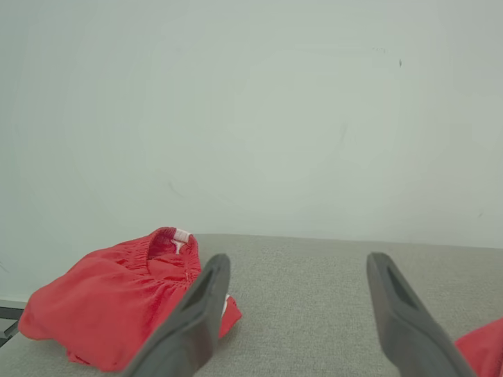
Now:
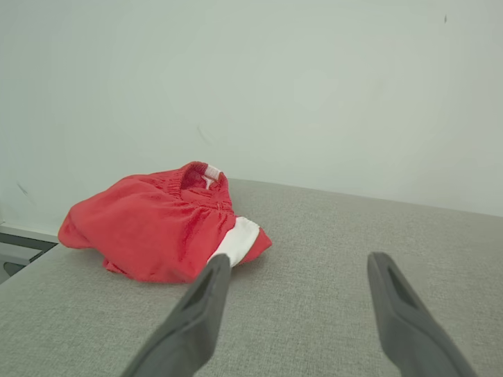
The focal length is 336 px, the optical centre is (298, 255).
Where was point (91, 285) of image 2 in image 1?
out of view
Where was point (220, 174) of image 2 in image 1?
[190, 237]
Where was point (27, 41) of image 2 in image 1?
out of view
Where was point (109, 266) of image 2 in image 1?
[72, 357]
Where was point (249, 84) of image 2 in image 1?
[215, 139]
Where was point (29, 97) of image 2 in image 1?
out of view
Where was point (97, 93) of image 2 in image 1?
[65, 159]
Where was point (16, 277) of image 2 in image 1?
out of view
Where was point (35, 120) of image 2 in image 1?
[3, 189]
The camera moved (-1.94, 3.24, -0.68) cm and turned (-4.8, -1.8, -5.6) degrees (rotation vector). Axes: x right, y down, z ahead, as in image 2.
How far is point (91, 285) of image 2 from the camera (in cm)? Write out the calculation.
Same point in image 1: out of view, so can't triangulate
Estimated depth ≈ 27.7 cm
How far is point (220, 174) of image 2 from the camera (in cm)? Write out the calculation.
Same point in image 1: (190, 237)
Lens distortion: small
With the camera's turn undone = (190, 237) rotated by (4.8, 1.8, 5.6) degrees = (204, 199)
Parallax in y = 199 - 174 = 25 px
Pixels from centre = 199 - 255 = -56 px
Depth = (focal length · move down - pixels from centre · move ahead) / parallax = (336 · 3.24 - (-56) · (-0.68)) / 25 = (1088.64 - 38.08) / 25 = 1050.56 / 25 = 42.0 cm
